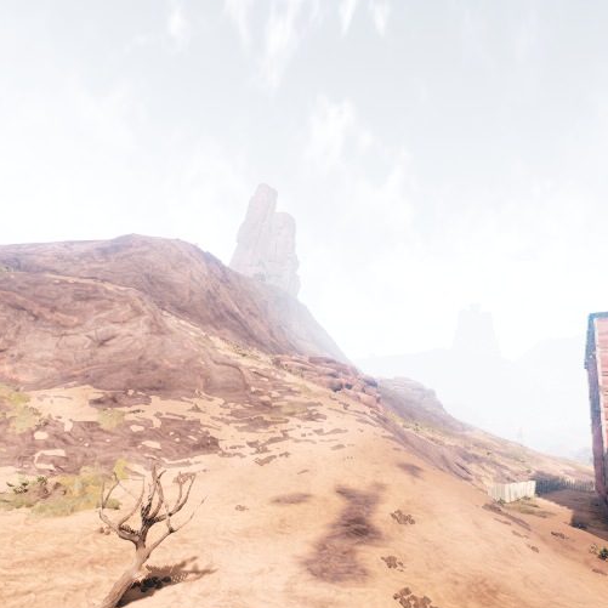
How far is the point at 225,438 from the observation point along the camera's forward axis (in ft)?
53.7

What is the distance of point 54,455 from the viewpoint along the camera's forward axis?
13.4m

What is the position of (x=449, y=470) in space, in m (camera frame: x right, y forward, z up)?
(10.23, 26.34, -11.74)

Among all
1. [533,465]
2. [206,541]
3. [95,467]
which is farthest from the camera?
[533,465]

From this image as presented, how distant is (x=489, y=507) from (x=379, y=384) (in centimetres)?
5391

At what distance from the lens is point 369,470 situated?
14044 millimetres

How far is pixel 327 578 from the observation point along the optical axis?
7.25 m

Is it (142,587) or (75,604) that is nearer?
(75,604)

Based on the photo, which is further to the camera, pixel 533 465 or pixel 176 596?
pixel 533 465

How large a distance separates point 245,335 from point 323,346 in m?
40.7

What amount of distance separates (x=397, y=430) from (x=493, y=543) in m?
13.6

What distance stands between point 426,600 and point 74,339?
2278cm

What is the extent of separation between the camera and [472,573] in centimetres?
796

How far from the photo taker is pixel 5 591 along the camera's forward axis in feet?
18.9

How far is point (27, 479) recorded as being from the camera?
39.4ft

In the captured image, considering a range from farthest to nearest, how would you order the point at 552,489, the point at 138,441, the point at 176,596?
the point at 552,489 → the point at 138,441 → the point at 176,596

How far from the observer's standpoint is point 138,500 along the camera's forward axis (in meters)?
5.84

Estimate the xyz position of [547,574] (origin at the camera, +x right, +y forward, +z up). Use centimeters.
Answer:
(571, 861, -636)

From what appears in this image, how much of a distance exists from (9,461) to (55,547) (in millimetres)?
6820

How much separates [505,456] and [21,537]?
5491 cm

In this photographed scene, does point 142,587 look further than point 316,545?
No

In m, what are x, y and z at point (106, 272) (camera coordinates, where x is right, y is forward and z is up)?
(-18.25, 37.34, 2.76)

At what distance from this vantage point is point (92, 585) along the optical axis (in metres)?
6.22
